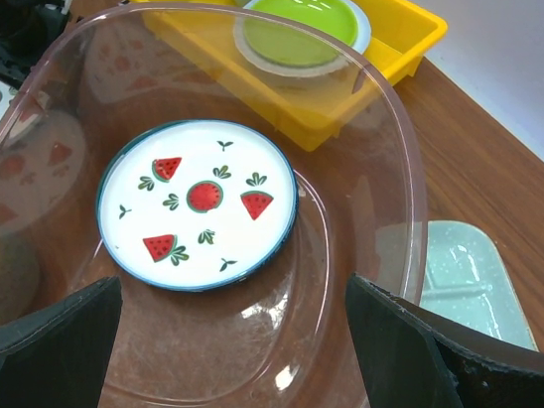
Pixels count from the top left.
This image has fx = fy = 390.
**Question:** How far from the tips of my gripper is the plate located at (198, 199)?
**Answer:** Distance from the claw tips to the plate located at (198, 199) is estimated at 26.8 cm.

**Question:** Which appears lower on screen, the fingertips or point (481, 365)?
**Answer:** Point (481, 365) is lower in the photo.

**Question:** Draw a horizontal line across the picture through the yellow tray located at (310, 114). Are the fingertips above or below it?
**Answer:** The fingertips appear below the yellow tray located at (310, 114) in the picture.

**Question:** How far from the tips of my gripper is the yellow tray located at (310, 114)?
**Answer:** Distance from the claw tips to the yellow tray is estimated at 30.3 cm.

